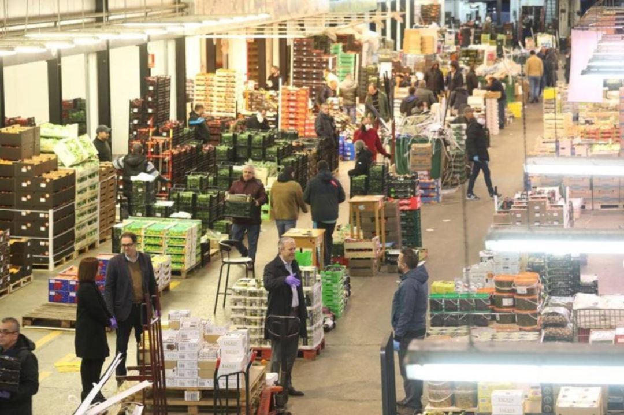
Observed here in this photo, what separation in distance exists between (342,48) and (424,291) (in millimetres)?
24634

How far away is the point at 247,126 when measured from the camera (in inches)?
1040

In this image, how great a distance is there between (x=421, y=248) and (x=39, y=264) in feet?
18.8

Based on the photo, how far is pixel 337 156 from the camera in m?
27.5

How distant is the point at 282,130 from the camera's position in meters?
26.7

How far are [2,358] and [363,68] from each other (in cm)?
2723

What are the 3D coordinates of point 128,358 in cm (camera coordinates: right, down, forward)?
(-210, 173, 1491)

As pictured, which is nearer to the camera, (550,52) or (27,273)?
(27,273)

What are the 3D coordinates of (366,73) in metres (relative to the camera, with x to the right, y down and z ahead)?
(1.51, -3.74, 36.50)

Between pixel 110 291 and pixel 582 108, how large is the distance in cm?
1673

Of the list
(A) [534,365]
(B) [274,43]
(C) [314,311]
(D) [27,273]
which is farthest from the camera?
(B) [274,43]

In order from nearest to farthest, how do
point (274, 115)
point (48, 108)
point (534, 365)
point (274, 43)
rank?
point (534, 365), point (48, 108), point (274, 115), point (274, 43)

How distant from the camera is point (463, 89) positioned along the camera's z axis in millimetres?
33625

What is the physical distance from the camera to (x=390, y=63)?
119 ft

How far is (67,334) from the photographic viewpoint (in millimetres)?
15883

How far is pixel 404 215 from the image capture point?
67.5 feet

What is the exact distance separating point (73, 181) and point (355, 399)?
23.3 feet

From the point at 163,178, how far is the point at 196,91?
11.7 metres

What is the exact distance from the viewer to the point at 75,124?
2188 centimetres

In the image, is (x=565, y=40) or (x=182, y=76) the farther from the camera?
(x=565, y=40)

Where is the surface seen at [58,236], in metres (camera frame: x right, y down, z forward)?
(-3.65, 0.41, 18.81)

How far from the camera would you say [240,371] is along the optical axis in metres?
12.0

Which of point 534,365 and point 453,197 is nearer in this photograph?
point 534,365
